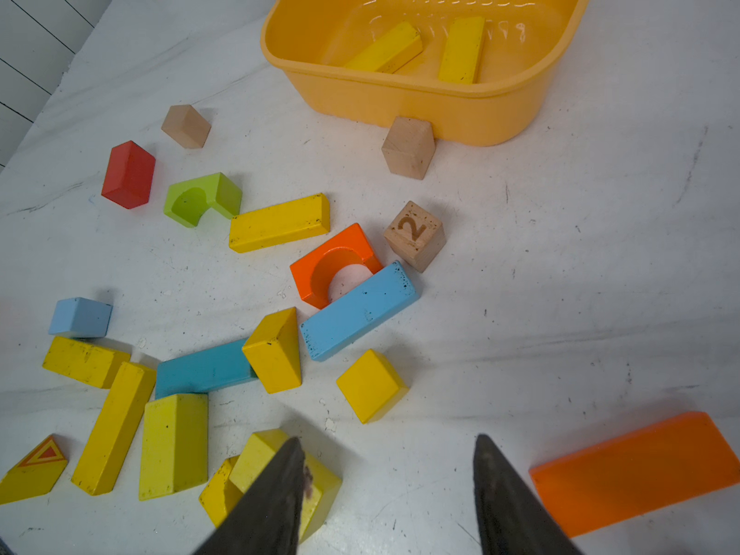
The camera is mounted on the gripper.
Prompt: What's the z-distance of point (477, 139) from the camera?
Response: Roughly 229 millimetres.

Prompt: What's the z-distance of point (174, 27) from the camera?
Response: Roughly 462 millimetres.

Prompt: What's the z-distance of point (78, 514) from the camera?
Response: Roughly 263 millimetres.

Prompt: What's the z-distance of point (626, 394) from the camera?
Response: Roughly 168 millimetres.

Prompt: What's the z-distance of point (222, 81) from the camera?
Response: Roughly 383 millimetres.

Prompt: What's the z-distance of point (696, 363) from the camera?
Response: Roughly 162 millimetres.

